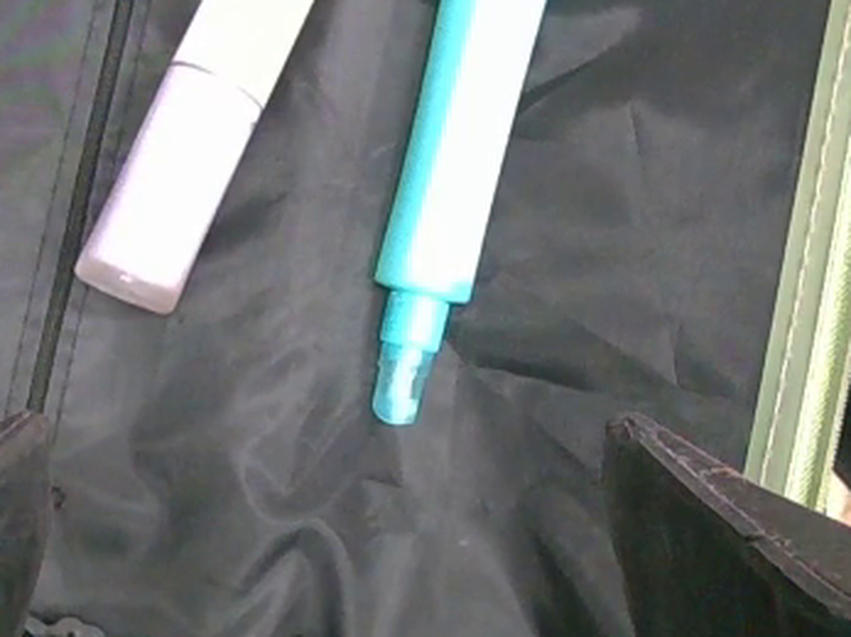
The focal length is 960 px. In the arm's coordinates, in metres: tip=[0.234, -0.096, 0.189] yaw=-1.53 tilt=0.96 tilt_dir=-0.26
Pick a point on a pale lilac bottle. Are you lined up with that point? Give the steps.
Pale lilac bottle: at (197, 131)
Going straight down, the gripper lands at: (142, 383)
Gap right in the picture ≈ 0.011 m
Gap up in the picture ≈ 0.076 m
Picture right, in the arm's axes = (cos(yaw), sin(yaw)) = (cos(-1.53), sin(-1.53)) = (0.041, -0.999)
Picture up, in the arm's axes = (-sin(yaw), cos(yaw)) = (0.999, 0.041)
Move = gap right × picture right + gap up × picture up = 0.011 × (0.041, -0.999) + 0.076 × (0.999, 0.041) = (0.076, -0.008) m
Target = tip + move = (0.234, -0.096) + (0.076, -0.008) = (0.310, -0.104) m
Length of the move = √(0.076² + (-0.008)²) = 0.076 m
Lined up (within 0.02 m)? 0.076 ≥ 0.02, so no
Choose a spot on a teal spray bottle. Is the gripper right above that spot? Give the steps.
Teal spray bottle: at (462, 118)
Going straight down, the gripper lands at: (142, 383)
Gap right in the picture ≈ 0.099 m
Gap up in the picture ≈ 0.086 m
Picture right, in the arm's axes = (cos(yaw), sin(yaw)) = (cos(-1.53), sin(-1.53)) = (0.041, -0.999)
Picture up, in the arm's axes = (-sin(yaw), cos(yaw)) = (0.999, 0.041)
Move = gap right × picture right + gap up × picture up = 0.099 × (0.041, -0.999) + 0.086 × (0.999, 0.041) = (0.090, -0.095) m
Target = tip + move = (0.234, -0.096) + (0.090, -0.095) = (0.324, -0.191) m
Length of the move = √(0.090² + (-0.095)²) = 0.131 m
Lined up (within 0.02 m)? 0.131 ≥ 0.02, so no
